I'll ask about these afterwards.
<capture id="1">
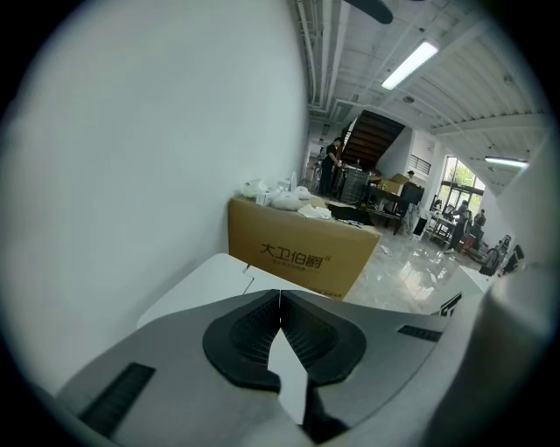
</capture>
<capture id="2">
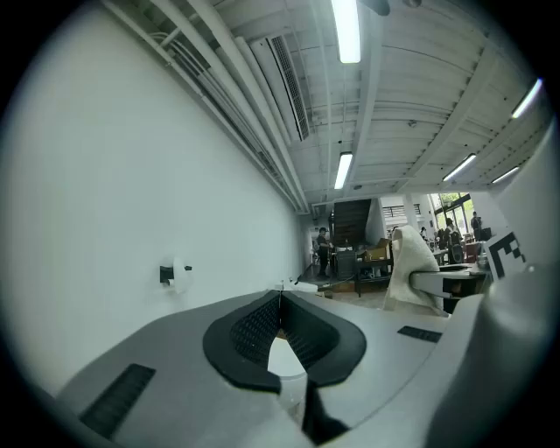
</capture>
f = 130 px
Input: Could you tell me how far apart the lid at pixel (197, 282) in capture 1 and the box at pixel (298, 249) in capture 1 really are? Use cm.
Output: That's roughly 49 cm.
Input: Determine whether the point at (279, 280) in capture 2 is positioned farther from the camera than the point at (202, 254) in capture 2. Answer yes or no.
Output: yes
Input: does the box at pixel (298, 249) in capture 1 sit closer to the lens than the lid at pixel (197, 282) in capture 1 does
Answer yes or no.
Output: no
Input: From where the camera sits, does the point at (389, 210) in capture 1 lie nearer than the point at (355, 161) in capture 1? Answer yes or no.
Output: yes
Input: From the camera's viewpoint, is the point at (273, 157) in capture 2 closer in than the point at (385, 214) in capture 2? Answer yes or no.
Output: yes
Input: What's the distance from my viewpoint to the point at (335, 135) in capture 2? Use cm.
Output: Around 188 cm.
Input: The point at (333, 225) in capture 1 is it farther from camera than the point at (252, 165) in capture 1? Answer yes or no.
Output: no
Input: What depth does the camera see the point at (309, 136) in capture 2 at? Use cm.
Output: Looks like 194 cm.
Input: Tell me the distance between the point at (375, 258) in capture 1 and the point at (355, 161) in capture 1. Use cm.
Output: Somewhere around 370 cm.
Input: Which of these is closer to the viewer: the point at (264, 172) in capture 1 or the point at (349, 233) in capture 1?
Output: The point at (349, 233) in capture 1 is the nearer one.
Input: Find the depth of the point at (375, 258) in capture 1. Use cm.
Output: The point at (375, 258) in capture 1 sits about 155 cm away.
